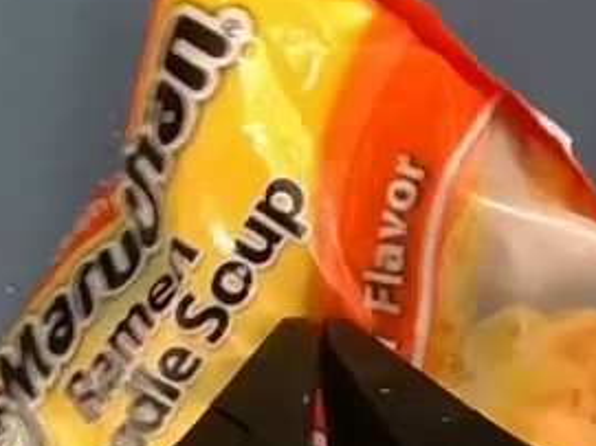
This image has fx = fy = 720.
- What distance is the surface at 583,40 from the camera at in millimeters? Return JSON.
- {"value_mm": 126}
- Of the surface at 568,95 and the surface at 298,165, which lies nearer to the camera? Return JSON.
- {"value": "surface at 298,165"}
- Camera-to-surface at 31,359 range in millimeters? Return JSON.
- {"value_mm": 125}
- Depth of the surface at 561,387 from the viewer in millimeters? Return JSON.
- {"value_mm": 107}
